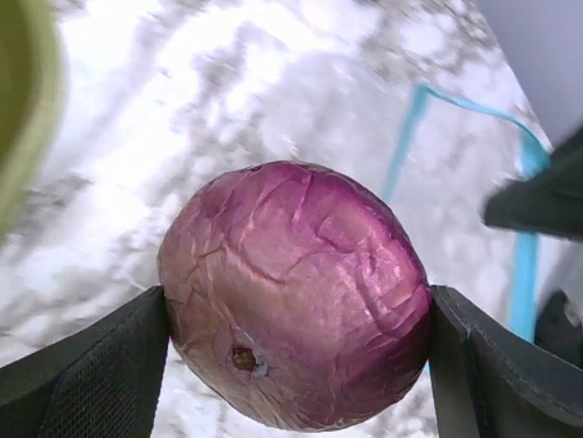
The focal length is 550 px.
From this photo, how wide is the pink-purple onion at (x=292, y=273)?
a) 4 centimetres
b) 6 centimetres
b
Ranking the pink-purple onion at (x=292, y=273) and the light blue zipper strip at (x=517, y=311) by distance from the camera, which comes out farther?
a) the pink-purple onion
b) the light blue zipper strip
b
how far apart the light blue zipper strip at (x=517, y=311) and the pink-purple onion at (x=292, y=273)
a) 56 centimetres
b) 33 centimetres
a
